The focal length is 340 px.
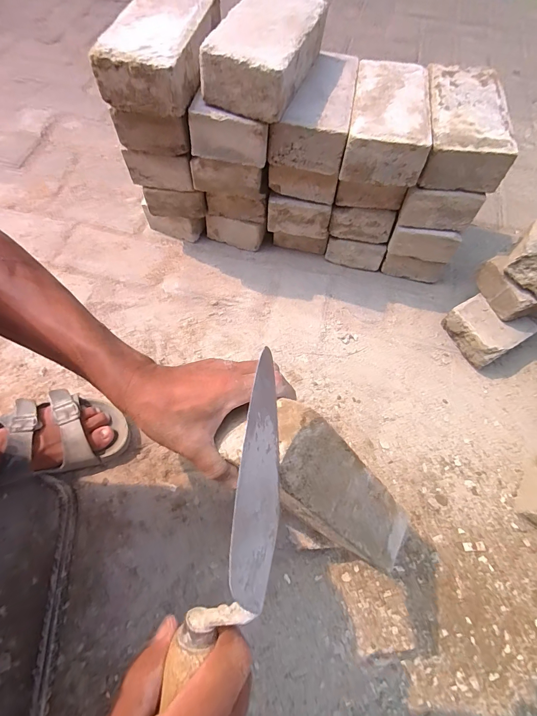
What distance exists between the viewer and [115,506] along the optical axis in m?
0.48

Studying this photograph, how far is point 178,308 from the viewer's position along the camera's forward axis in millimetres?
628

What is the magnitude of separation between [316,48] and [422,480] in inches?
25.09

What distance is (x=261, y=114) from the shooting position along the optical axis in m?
0.42

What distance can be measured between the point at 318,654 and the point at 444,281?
0.62 meters

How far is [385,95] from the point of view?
18.34 inches

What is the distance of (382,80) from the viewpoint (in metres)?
0.48

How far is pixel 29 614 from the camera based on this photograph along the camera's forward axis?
41.9 centimetres

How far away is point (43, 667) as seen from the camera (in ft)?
1.25

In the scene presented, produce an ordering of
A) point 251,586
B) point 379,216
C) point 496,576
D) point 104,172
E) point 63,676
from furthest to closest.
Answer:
1. point 104,172
2. point 379,216
3. point 496,576
4. point 63,676
5. point 251,586

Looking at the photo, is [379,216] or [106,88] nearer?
[106,88]

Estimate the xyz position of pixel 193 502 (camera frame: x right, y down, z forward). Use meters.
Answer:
(-0.105, 0.202, 0.478)

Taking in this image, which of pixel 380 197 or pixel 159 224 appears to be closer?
pixel 380 197

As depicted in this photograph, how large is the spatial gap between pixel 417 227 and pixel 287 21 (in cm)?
32.0

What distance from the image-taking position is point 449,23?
103.7cm

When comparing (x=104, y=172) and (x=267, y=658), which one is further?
(x=104, y=172)

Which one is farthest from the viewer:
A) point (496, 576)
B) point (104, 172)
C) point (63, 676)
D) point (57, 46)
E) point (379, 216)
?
point (57, 46)

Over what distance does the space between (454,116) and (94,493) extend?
2.326ft

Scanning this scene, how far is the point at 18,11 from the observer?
98.5 centimetres

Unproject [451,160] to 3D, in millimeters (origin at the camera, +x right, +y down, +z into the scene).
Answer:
(237, -255, 442)

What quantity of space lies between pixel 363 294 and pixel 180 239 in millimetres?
370

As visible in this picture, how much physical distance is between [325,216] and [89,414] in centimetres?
48.2

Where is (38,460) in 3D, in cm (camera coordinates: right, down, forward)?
(-30.5, 13.6, 45.3)
